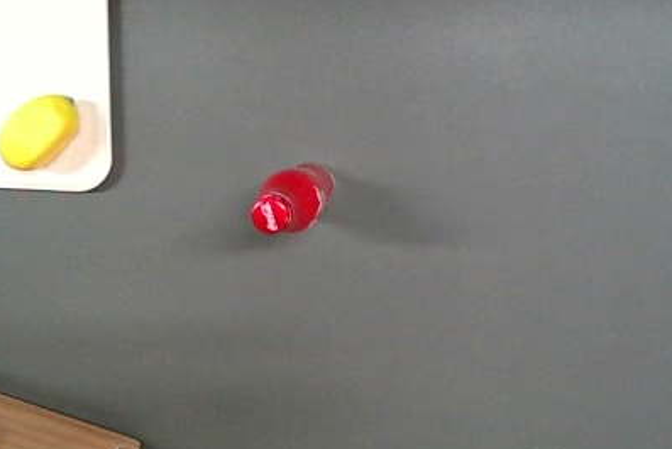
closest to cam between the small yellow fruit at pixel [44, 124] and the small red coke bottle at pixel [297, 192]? the small red coke bottle
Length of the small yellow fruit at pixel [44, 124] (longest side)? 8.2 centimetres
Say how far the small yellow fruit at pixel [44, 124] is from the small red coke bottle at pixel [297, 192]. 27.0 centimetres
